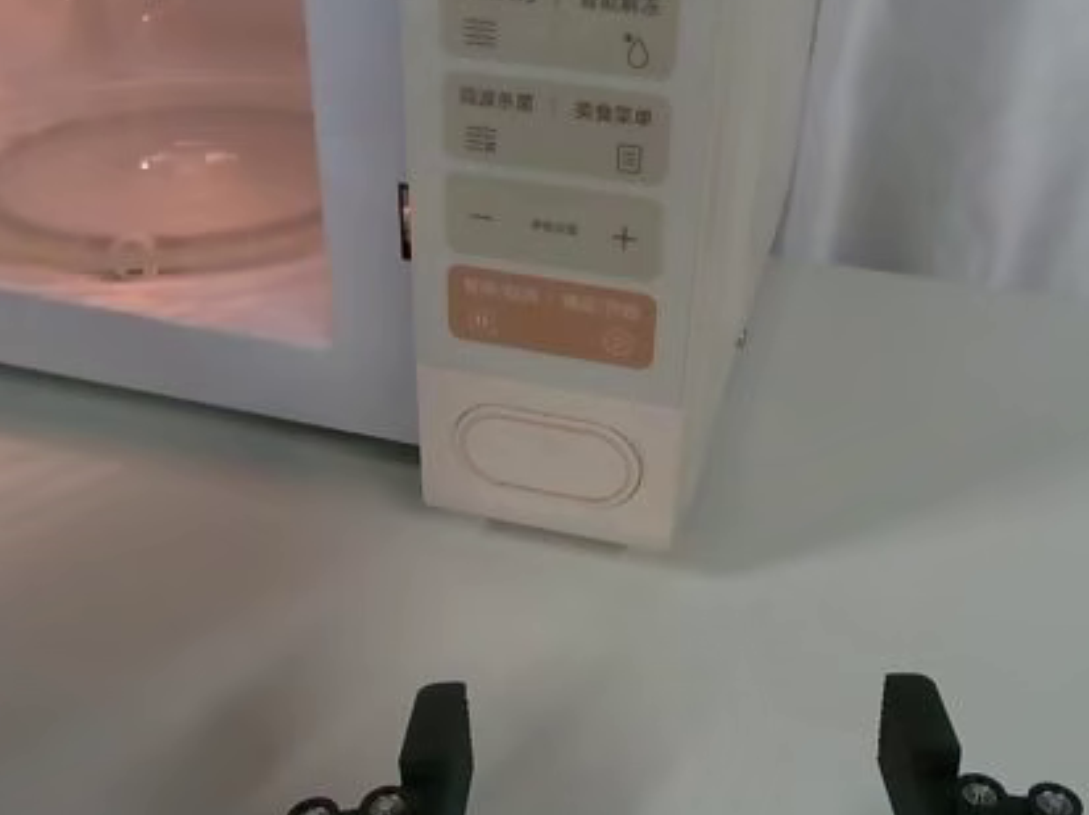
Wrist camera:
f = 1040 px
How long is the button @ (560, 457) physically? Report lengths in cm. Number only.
5.7

